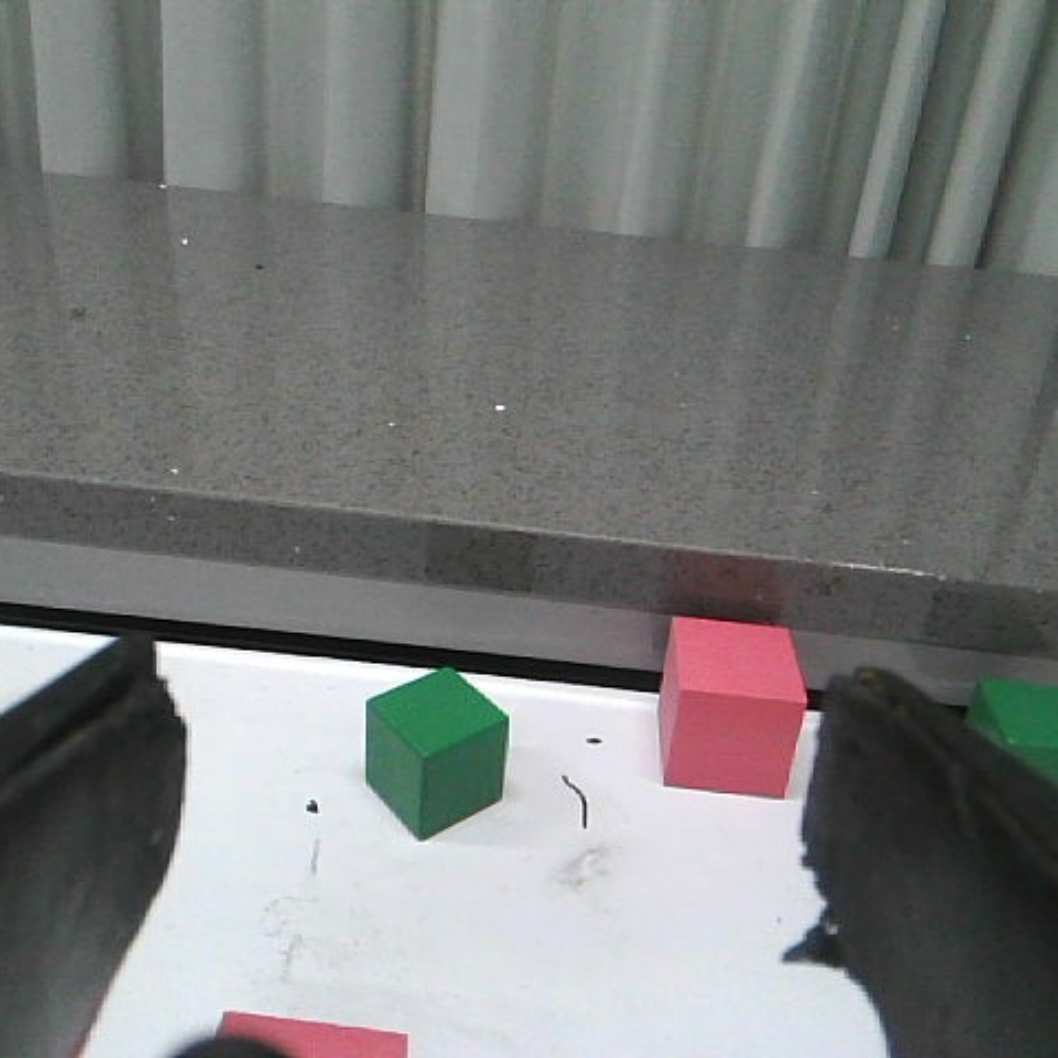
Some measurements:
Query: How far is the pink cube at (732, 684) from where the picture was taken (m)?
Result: 0.510 m
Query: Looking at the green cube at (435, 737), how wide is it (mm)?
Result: 75 mm
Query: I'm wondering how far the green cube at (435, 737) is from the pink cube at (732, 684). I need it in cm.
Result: 14.3 cm
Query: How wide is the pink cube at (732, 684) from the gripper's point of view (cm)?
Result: 7.1 cm
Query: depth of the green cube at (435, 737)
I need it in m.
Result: 0.478 m
